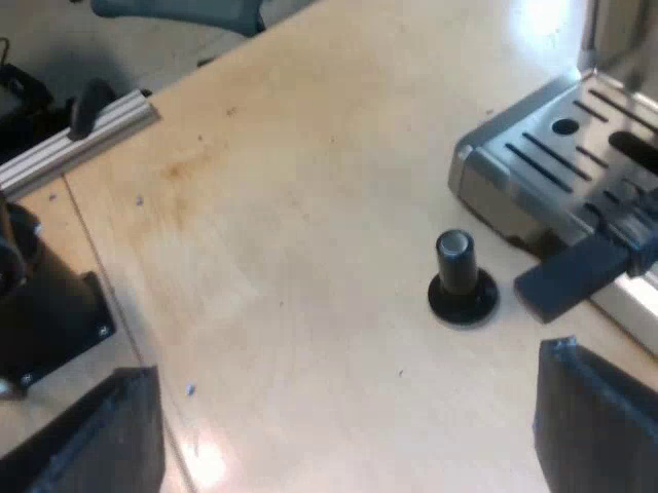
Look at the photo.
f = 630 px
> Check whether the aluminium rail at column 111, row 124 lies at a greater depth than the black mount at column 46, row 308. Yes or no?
yes
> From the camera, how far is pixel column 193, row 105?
685 mm
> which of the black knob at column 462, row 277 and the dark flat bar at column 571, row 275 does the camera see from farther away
the black knob
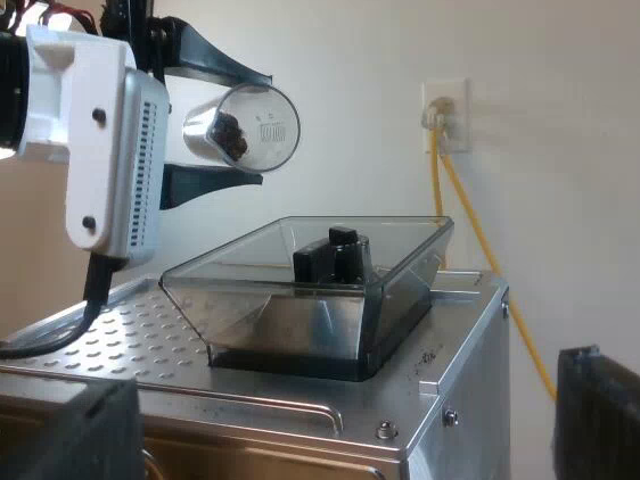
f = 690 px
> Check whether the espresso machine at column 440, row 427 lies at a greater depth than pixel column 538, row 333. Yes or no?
no
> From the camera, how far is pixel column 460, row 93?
1179 mm
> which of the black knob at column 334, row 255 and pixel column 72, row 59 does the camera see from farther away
the black knob at column 334, row 255
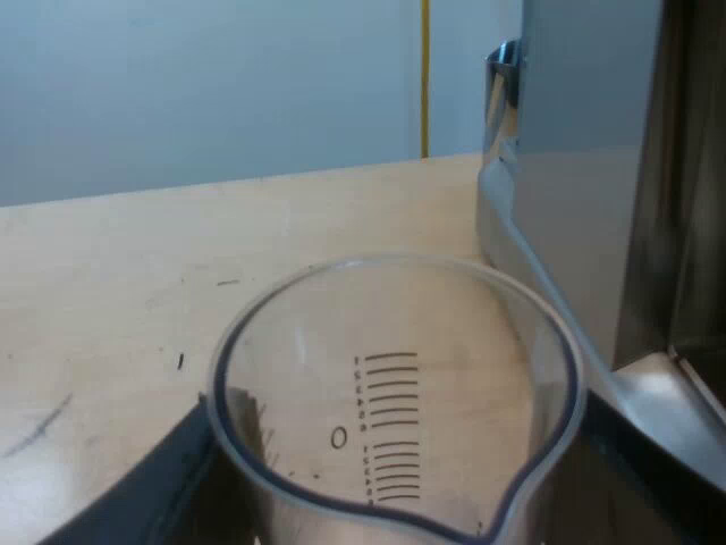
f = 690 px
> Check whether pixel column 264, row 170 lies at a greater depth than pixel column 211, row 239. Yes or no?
yes
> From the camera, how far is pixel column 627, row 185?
212 mm
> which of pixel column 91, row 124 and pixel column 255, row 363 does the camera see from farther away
pixel column 91, row 124
